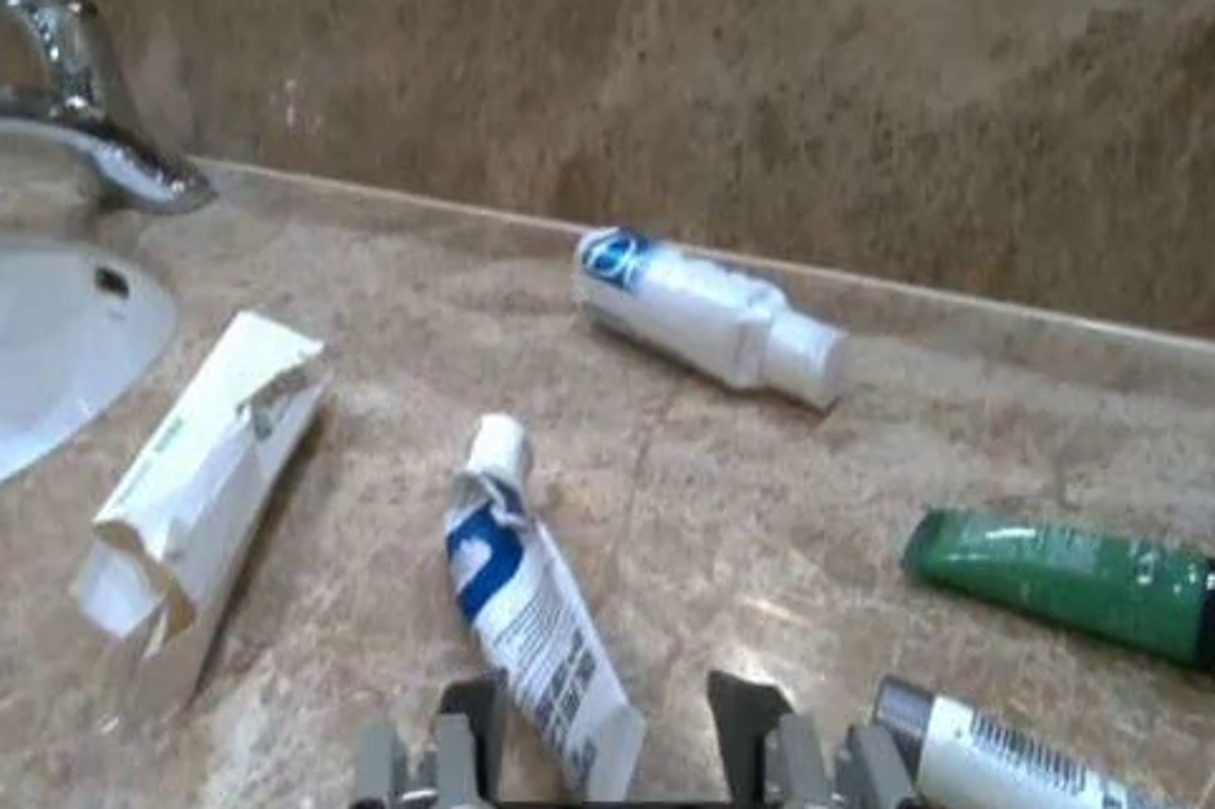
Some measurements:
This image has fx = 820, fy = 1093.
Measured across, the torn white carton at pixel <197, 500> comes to 4.7 centimetres.
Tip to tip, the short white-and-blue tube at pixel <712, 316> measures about 13.1 centimetres.
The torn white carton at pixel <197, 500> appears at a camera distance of 27.3 centimetres.
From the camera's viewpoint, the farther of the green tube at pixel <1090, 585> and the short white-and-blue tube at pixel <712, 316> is the short white-and-blue tube.
